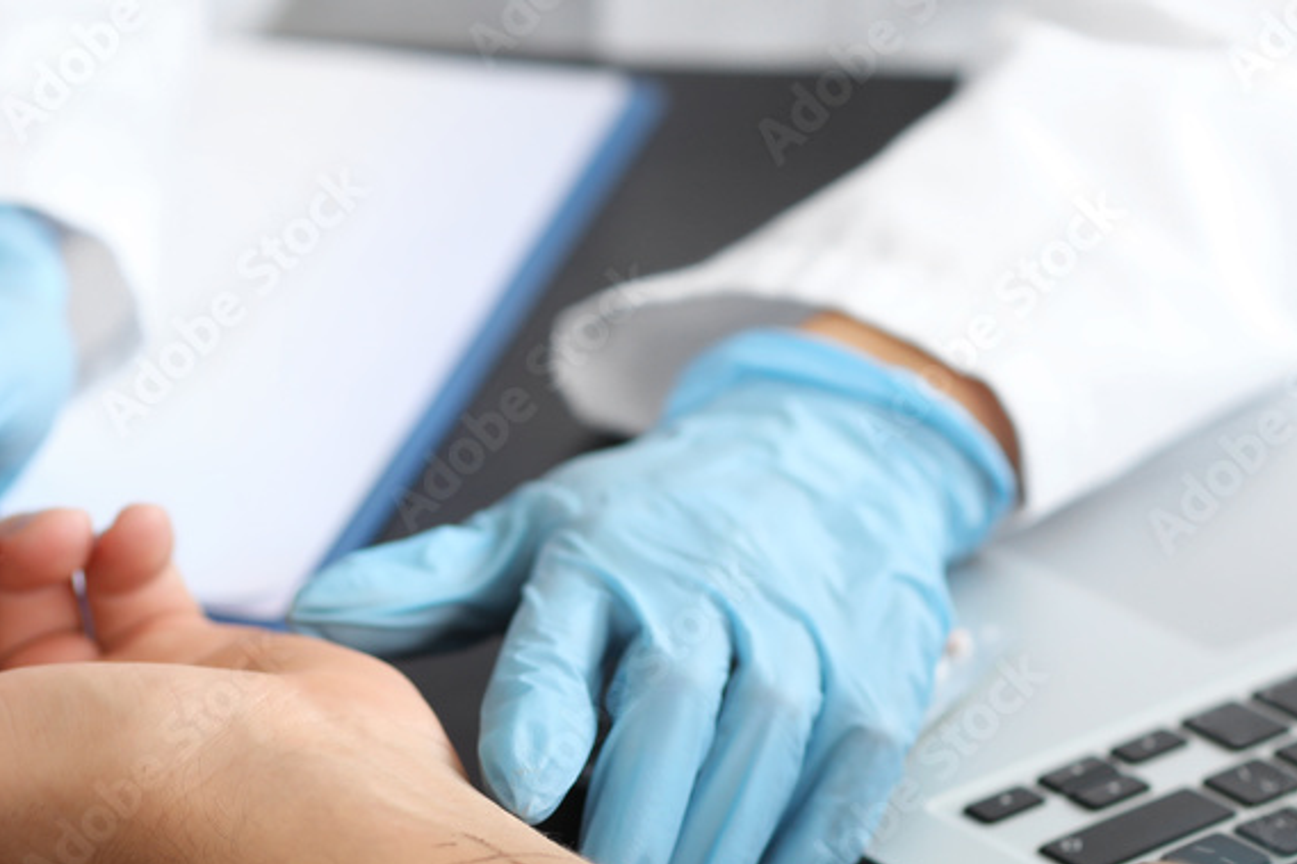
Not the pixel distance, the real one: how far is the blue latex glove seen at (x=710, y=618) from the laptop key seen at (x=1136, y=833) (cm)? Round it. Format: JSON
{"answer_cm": 8}

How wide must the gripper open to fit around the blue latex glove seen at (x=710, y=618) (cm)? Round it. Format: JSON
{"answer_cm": 9}

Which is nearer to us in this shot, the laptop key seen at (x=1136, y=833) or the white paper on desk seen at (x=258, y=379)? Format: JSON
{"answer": "laptop key"}

